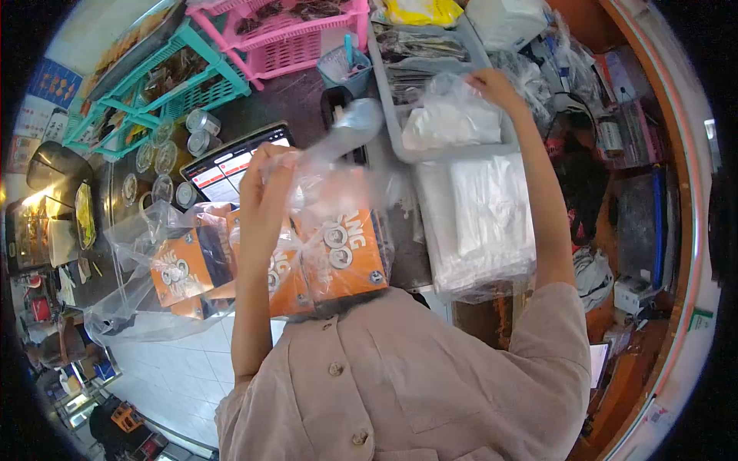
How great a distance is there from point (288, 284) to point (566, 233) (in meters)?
0.406

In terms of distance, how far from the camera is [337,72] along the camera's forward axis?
0.417 metres

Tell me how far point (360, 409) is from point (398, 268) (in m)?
0.375

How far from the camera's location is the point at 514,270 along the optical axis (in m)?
0.495

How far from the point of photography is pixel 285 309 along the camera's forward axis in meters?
0.322

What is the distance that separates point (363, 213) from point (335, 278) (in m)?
0.097

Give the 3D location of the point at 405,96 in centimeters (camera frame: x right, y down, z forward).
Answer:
(8.7, -28.4, 45.1)

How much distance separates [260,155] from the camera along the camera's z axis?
19.2 centimetres

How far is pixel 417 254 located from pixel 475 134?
0.933ft

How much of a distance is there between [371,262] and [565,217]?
0.958ft

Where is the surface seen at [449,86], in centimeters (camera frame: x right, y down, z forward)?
(16.1, -27.1, 37.5)

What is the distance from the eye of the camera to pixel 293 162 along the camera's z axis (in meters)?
0.196

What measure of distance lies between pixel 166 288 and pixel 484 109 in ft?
2.277

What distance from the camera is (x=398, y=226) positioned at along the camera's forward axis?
51.4 cm

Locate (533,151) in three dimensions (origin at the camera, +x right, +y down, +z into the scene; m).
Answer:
(0.249, -0.114, 0.273)

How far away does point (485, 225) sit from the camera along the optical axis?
480mm

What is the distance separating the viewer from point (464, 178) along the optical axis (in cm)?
45.4

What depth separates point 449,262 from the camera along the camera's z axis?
0.480m
